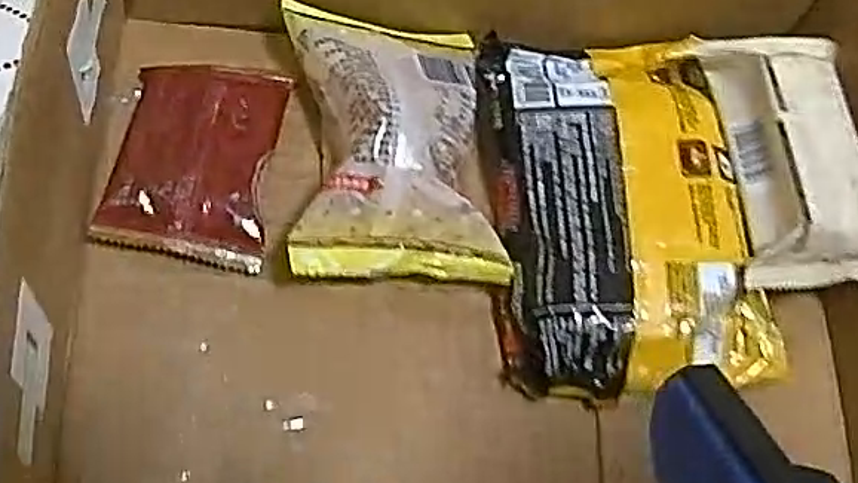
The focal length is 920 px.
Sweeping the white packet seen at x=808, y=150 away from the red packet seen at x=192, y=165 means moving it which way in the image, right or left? Right
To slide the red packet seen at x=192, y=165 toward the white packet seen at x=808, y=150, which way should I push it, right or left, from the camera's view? Right
